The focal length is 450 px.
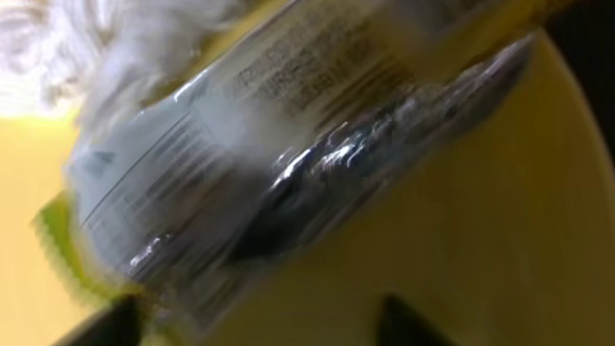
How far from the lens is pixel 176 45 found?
0.09m

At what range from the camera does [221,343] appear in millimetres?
105

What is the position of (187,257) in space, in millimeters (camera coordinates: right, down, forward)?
(-24, 17, 89)

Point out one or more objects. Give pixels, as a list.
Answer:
- small yellow-green printed snack wrapper [299, 143]

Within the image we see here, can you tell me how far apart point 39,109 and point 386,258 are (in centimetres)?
9.1

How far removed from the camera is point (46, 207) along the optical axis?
0.361ft

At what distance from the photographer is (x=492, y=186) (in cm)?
9.6

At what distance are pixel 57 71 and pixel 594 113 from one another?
4.79 inches

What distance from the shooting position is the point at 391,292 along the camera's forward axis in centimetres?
10.4

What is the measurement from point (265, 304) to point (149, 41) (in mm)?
63

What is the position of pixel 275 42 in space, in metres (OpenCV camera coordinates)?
(-0.006, -0.024, 0.083)

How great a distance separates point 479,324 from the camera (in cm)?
9.8

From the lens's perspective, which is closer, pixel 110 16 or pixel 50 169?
pixel 110 16

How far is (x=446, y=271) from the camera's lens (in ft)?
0.33

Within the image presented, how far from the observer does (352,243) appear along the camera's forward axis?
0.10 m
